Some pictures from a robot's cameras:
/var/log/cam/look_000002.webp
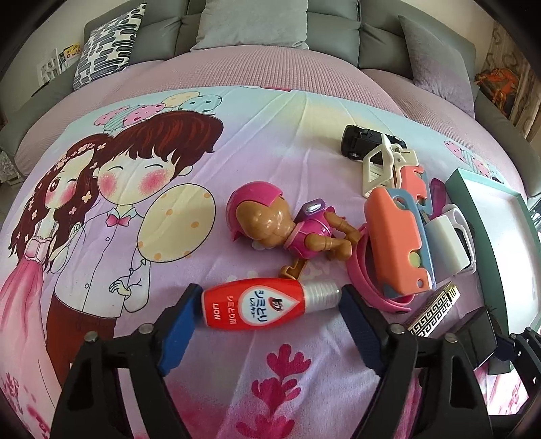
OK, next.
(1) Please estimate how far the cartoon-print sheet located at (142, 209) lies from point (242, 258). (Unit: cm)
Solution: about 9.2 cm
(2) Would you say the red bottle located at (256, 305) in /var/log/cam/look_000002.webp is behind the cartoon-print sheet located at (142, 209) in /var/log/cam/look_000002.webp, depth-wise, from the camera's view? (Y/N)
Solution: N
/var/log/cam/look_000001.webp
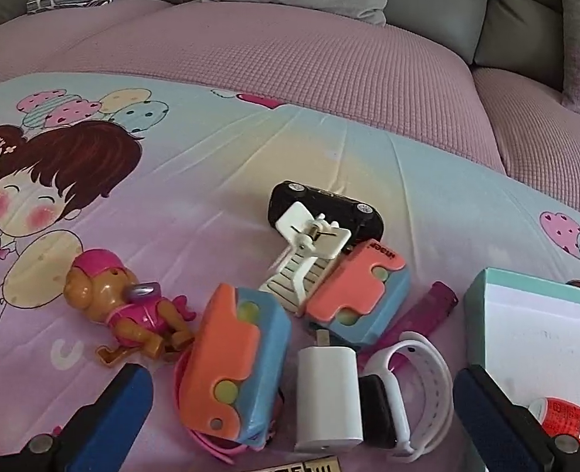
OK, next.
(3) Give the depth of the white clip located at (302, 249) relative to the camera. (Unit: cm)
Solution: about 18.1 cm
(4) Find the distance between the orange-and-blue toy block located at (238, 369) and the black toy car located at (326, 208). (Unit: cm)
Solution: about 11.7 cm
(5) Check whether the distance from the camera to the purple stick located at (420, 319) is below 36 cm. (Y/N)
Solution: Y
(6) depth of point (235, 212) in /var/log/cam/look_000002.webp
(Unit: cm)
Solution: about 11.0 cm
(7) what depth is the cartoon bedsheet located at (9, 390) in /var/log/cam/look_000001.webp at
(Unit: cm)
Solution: about 14.2 cm
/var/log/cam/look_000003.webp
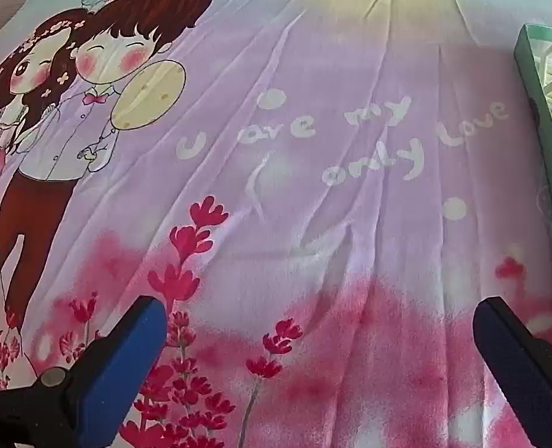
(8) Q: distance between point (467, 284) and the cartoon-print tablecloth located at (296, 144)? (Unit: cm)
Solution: about 12.4 cm
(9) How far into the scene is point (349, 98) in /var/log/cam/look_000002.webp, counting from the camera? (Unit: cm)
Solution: about 30.7 cm
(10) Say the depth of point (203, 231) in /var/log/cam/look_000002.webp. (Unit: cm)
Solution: about 13.6 cm
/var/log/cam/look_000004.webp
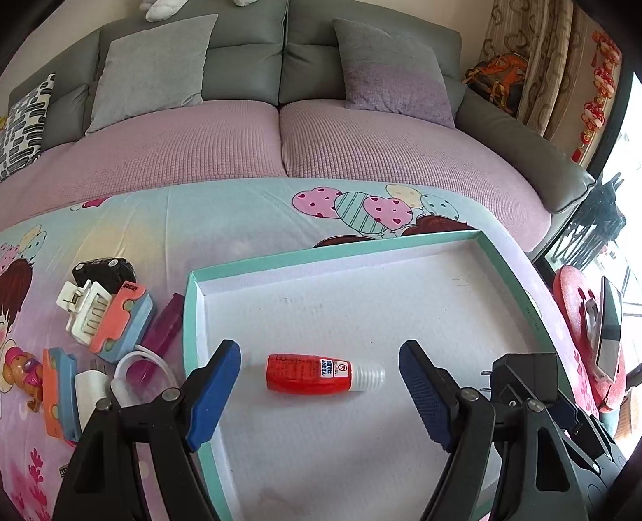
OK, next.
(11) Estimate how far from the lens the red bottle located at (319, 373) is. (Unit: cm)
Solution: about 13.8 cm
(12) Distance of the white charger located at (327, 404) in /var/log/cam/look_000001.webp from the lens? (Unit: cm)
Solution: about 13.1 cm
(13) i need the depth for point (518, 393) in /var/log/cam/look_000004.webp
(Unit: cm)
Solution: about 10.1 cm
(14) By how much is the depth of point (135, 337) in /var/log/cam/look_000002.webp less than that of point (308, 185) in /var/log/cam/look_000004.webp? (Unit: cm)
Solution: 24.4 cm
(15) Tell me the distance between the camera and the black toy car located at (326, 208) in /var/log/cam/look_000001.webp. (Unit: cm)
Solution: about 22.2 cm
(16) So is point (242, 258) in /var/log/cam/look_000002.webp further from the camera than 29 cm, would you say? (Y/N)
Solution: N
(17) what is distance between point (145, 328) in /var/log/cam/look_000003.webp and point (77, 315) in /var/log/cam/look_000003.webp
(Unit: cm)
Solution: about 12.6 cm
